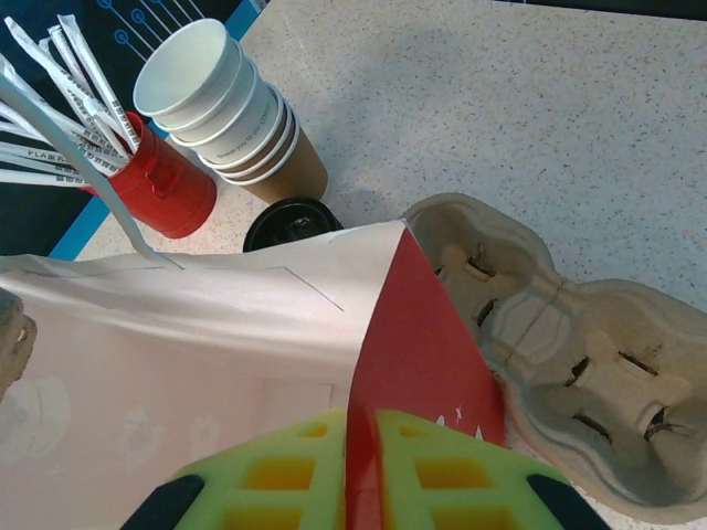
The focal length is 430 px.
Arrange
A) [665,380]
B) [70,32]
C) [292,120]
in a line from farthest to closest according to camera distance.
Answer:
1. [70,32]
2. [292,120]
3. [665,380]

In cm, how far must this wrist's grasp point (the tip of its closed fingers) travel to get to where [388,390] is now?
1.2

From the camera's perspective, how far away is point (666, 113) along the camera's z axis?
34.6cm

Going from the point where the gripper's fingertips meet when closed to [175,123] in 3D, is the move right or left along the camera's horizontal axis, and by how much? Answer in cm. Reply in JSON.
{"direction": "left", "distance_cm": 13.0}

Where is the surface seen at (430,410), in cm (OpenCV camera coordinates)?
(2.2, 4.2, 12.7)

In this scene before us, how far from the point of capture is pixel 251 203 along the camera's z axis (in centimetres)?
48.9

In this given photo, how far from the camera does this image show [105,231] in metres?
0.577

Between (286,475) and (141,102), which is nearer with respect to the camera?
(286,475)

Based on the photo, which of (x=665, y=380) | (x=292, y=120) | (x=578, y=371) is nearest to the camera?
(x=665, y=380)

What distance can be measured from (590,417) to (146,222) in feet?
1.512

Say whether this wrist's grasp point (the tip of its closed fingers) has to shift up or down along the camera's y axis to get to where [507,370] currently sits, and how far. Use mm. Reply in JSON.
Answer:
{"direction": "down", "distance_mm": 20}

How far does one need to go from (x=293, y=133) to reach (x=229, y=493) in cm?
34.1

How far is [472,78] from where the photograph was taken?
1.428 ft

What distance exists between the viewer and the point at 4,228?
57.1 cm

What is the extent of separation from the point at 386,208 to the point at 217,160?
0.521 feet

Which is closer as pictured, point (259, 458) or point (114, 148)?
point (259, 458)

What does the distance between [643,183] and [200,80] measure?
337 mm

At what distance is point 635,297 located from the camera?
22.3 cm

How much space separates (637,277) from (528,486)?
309 millimetres

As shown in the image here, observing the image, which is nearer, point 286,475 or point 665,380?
point 286,475

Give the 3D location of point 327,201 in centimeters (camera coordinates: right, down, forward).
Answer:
(-2.8, -7.0, 44.6)

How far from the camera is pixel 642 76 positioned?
0.366 metres

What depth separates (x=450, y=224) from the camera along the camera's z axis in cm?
29.4

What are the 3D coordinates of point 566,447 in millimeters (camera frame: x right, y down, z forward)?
(104, 88, 211)

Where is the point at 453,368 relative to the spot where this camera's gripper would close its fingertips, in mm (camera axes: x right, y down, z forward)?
(32, -1, 55)

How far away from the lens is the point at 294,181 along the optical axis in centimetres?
39.3

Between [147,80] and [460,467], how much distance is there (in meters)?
0.355
